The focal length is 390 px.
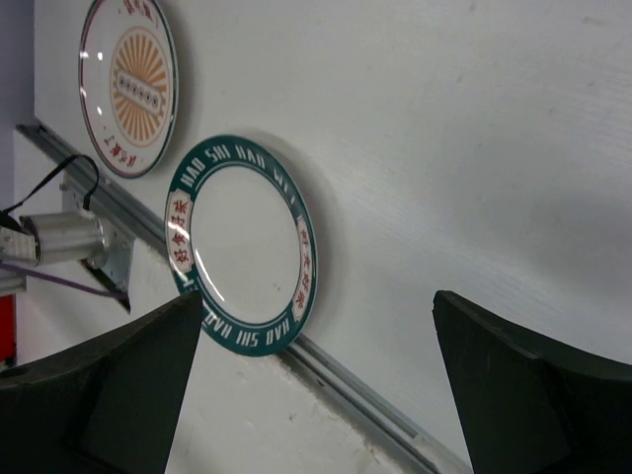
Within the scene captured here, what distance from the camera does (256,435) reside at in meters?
0.391

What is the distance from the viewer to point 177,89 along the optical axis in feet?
1.180

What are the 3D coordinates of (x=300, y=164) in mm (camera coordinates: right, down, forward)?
(-16, -60, 308)

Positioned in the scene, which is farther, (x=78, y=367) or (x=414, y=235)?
(x=414, y=235)

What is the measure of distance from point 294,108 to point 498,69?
0.488ft

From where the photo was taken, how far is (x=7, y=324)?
83.2cm

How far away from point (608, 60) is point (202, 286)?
0.363 m

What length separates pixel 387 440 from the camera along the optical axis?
0.300 meters

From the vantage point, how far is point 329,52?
0.907 ft

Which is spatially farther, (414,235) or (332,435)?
(332,435)

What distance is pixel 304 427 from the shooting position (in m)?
0.346

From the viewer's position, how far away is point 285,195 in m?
0.311

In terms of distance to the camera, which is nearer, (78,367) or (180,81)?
(78,367)

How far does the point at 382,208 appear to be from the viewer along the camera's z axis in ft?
0.886

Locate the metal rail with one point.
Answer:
[365, 390]

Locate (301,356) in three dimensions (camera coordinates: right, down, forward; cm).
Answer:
(-1.7, 10.4, 34.3)

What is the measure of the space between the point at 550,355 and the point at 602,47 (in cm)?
17.9

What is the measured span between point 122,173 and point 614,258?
1.503 feet
